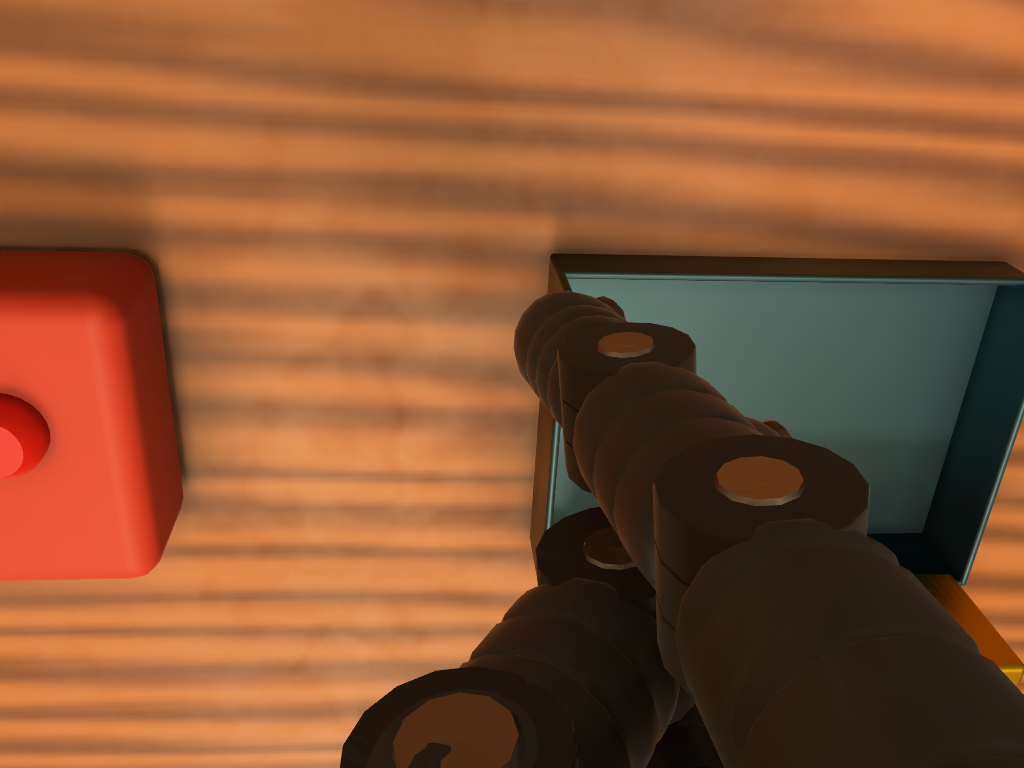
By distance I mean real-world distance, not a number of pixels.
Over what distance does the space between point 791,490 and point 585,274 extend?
254 mm

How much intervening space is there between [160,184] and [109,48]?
0.148 ft

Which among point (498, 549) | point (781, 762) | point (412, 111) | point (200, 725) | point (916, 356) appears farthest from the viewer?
point (200, 725)

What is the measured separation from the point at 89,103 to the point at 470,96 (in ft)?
0.411

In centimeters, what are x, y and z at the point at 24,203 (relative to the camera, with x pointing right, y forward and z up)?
(-16.7, 31.5, 6.2)

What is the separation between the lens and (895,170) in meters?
0.338

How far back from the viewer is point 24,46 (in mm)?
293

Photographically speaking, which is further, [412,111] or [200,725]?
[200,725]

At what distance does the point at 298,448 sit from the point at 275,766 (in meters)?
0.181

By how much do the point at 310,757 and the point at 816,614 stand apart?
43.6 cm

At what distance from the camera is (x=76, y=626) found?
39.8cm

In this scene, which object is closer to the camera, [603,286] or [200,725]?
[603,286]

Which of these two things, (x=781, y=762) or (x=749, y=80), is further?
(x=749, y=80)

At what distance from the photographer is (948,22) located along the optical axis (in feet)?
1.036

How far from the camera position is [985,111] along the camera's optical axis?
331 millimetres

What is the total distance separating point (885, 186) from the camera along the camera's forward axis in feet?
1.118

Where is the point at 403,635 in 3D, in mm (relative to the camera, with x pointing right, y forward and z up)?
(-49, 417, -114)

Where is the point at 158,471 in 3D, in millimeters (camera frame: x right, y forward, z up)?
(-126, 326, -31)

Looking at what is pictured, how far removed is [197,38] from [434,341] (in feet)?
0.432

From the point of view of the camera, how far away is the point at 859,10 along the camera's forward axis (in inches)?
12.26

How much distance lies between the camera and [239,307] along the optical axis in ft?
1.112

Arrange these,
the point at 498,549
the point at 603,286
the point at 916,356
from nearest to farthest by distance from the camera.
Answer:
the point at 603,286, the point at 916,356, the point at 498,549

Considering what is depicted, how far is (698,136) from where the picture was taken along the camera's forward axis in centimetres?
32.6
